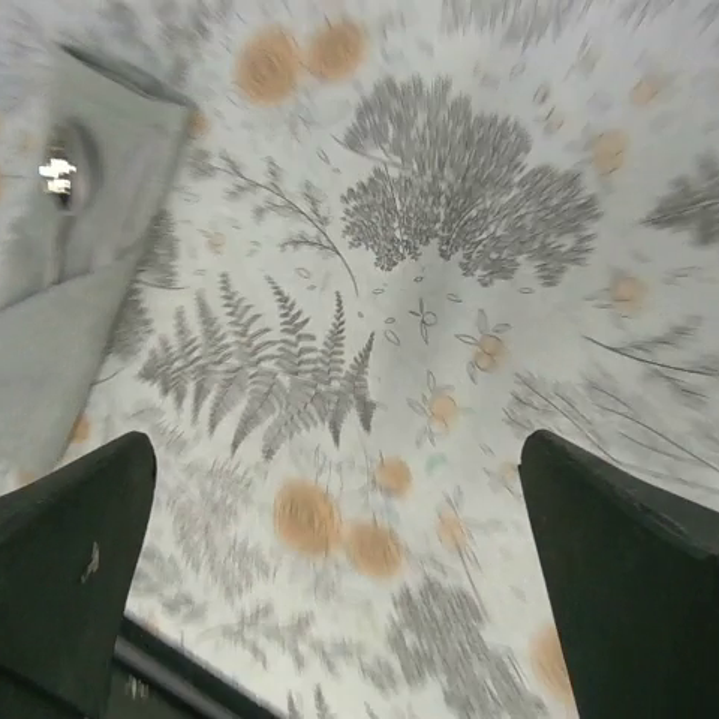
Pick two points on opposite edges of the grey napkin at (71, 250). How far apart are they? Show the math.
Physical size ≈ 27.9 cm
Endpoints: (5, 461), (130, 67)
Size in the image = √((130 − 5)² + (461 − 67)²) = 413 px
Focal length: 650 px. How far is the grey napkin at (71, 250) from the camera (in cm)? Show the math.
Depth = focal length × physical size ÷ size in the image = 650 × 27.9 ÷ 413 = 43.9 cm
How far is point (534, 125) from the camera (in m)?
0.28
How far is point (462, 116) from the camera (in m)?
0.29
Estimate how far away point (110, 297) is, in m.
0.40
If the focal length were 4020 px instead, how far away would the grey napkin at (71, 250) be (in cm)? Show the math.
Depth = focal length × physical size ÷ size in the image = 4020 × 27.9 ÷ 413 = 271.6 cm
